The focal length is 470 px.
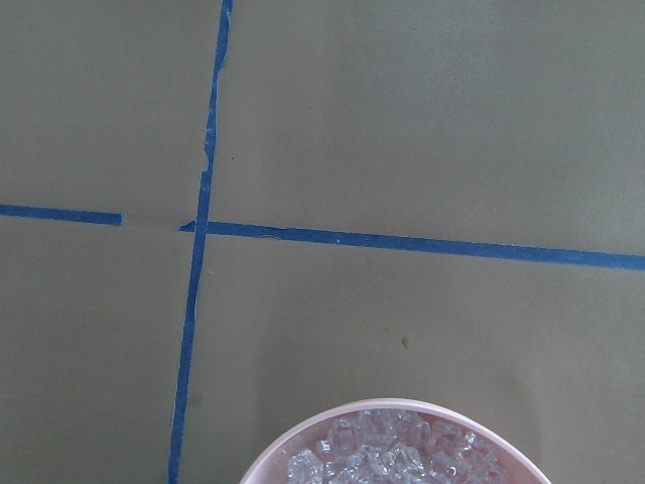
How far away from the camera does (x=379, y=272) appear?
1.156 feet

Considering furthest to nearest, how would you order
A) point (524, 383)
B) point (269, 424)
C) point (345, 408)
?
point (269, 424) > point (524, 383) > point (345, 408)

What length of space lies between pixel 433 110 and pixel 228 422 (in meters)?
0.289

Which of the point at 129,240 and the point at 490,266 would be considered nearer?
the point at 490,266

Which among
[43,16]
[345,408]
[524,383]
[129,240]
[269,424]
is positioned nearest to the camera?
[345,408]

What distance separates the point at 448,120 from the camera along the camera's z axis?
0.350 metres

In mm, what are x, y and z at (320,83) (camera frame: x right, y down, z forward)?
(-2, -125, 370)

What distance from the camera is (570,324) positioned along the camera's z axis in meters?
0.326

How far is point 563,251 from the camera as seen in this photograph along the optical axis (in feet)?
1.083

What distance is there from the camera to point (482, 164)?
0.344 m

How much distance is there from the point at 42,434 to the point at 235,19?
1.266ft

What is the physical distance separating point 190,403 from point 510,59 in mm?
361

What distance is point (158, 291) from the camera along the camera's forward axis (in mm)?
384

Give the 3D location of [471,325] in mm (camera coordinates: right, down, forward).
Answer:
(107, 61, 338)

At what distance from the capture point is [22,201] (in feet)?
1.357

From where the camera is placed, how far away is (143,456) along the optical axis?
0.377 meters

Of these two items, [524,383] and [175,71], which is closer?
[524,383]

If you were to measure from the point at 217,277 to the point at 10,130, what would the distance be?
0.791 feet

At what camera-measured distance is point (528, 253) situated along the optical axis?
33.4 centimetres

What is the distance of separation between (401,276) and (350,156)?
10.0 cm

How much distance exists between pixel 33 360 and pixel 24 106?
227mm

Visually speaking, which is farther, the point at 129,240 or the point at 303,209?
the point at 129,240

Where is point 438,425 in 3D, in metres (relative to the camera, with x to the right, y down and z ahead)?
(0.072, 0.115, 0.291)
